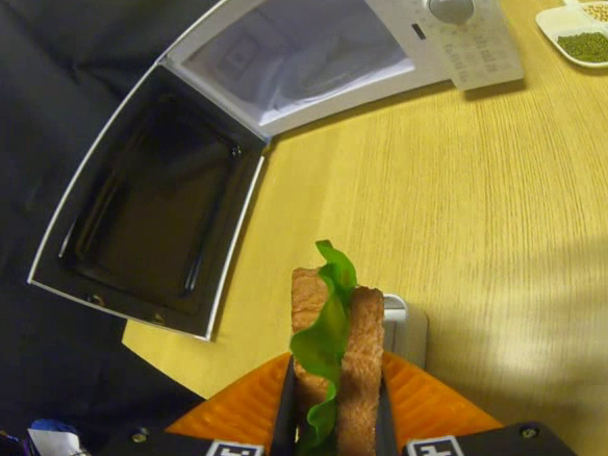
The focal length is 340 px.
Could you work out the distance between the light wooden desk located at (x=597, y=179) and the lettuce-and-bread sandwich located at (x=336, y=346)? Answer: 0.253 m
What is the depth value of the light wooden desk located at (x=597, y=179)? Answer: 0.189 m
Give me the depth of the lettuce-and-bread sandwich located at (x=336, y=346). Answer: 0.116 m
